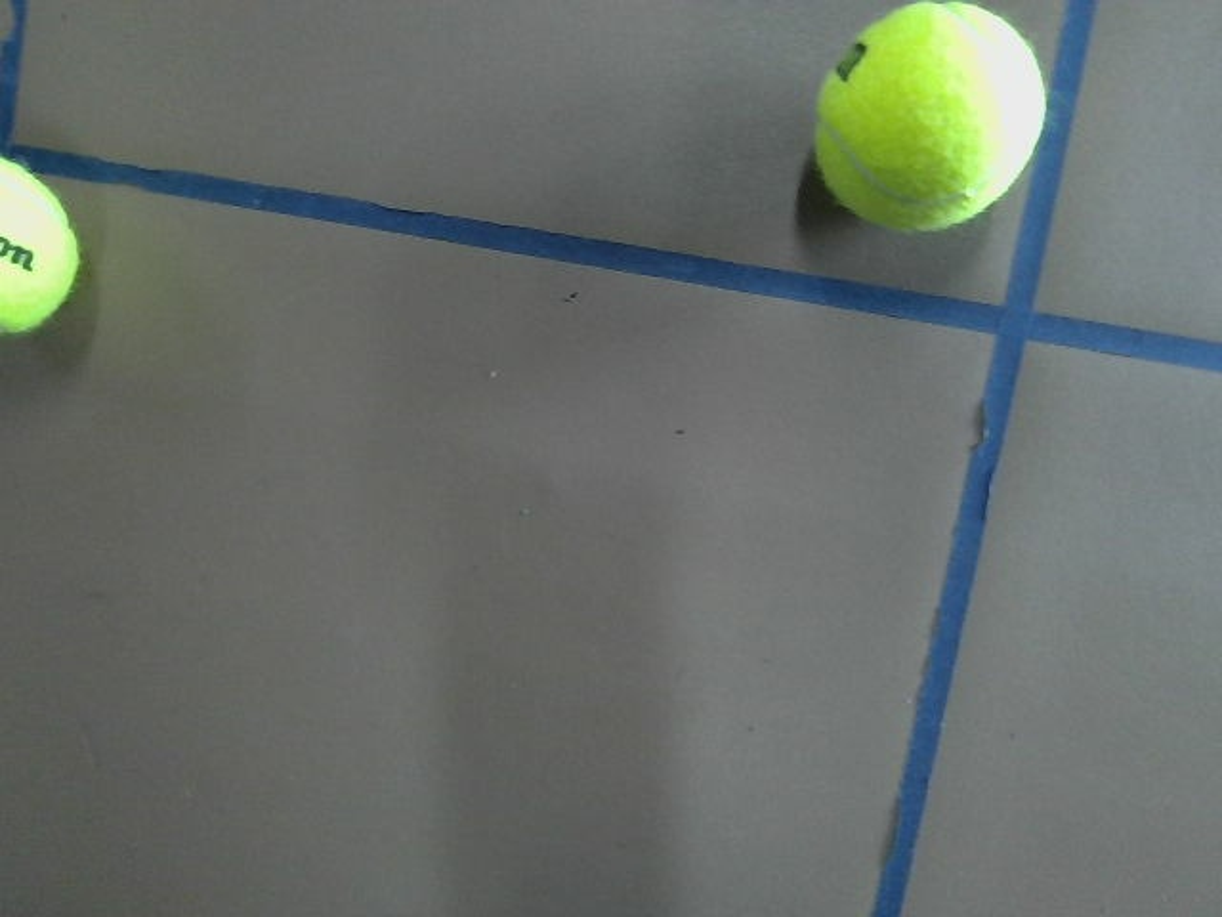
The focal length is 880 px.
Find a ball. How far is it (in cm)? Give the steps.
Position in the image: (930, 106)
Endpoints: (854, 43), (1002, 192)
Apparent size = sqrt((1002 - 854)^2 + (192 - 43)^2) = 210 px
Real size: about 6.4 cm
Depth = focal length * real size / apparent size = 880 * 6.4 / 210 = 26.8 cm
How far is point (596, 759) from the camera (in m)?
0.344
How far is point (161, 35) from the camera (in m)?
0.347
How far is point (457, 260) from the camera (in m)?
0.338
